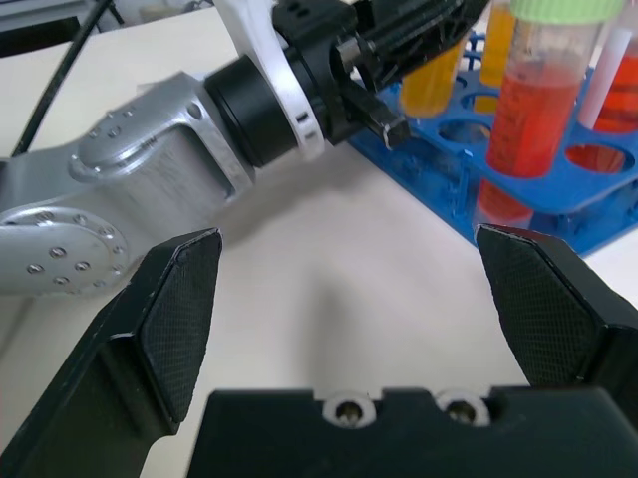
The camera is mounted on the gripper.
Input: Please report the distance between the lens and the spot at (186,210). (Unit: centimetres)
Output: 16.3 centimetres
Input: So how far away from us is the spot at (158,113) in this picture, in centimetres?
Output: 14.7 centimetres
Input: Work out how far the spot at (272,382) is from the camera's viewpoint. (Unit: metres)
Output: 0.157 metres
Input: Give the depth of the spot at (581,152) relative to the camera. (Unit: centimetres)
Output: 19.5 centimetres
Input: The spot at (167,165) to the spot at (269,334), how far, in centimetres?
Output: 8.2 centimetres
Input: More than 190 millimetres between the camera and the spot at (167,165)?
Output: no
